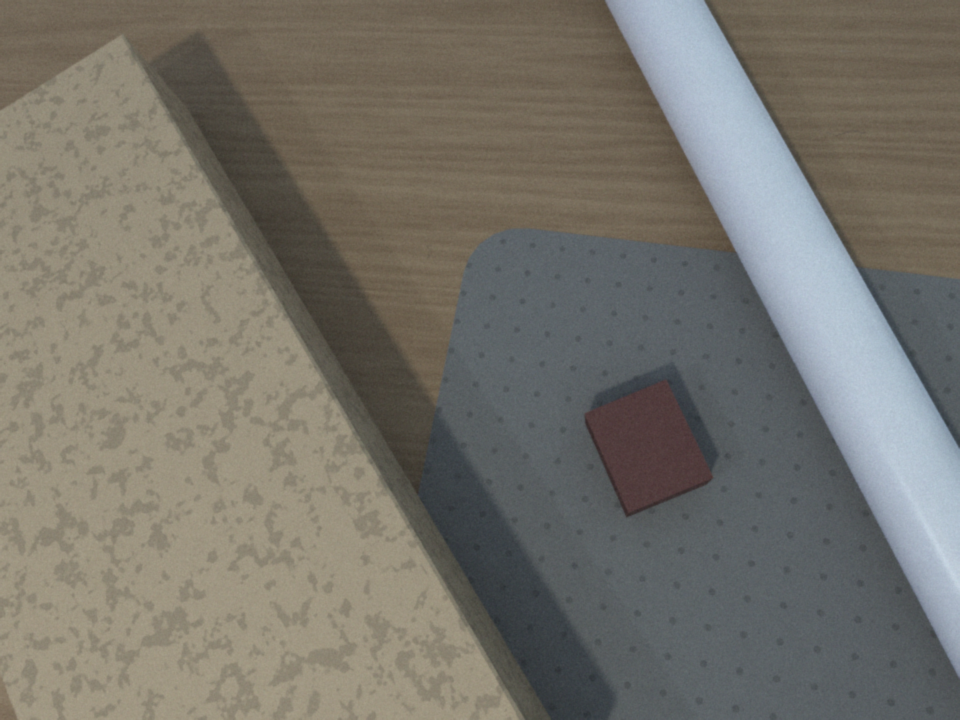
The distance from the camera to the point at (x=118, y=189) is 230 millimeters.
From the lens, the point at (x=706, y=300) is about 241 millimeters away.
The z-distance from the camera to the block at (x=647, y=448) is 217 millimeters.
